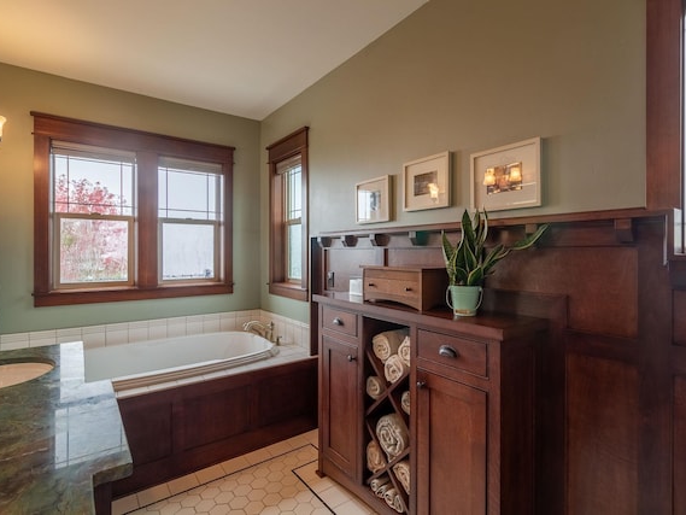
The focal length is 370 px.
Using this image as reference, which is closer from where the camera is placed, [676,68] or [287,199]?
[676,68]

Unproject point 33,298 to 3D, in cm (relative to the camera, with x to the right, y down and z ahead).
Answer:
(-238, 32, 287)

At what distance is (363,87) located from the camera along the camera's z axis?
2500mm

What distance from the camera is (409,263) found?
2.03 meters

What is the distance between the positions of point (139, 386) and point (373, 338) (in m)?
1.47

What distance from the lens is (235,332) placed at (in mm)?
3565

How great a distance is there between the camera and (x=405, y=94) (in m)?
2.16

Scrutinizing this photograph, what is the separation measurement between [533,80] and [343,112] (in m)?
1.45

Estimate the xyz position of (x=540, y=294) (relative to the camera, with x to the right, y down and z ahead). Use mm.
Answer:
(803, 152, 1474)

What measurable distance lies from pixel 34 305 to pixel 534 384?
345cm

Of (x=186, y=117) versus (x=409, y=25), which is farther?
(x=186, y=117)

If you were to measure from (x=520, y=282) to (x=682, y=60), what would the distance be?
35.6 inches

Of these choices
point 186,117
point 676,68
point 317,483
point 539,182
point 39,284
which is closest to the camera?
point 676,68

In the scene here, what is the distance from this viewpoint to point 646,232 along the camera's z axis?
3.91ft

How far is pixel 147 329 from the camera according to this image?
328 centimetres

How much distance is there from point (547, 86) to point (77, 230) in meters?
3.46

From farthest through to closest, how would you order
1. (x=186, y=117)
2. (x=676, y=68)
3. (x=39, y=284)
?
(x=186, y=117), (x=39, y=284), (x=676, y=68)

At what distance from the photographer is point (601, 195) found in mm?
1330

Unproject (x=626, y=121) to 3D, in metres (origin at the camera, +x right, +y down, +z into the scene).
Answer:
(0.99, -0.47, 1.26)

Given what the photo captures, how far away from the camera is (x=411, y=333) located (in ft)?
5.13

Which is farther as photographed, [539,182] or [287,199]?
[287,199]

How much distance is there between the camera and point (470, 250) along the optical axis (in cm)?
150

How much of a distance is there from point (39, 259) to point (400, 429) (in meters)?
2.97
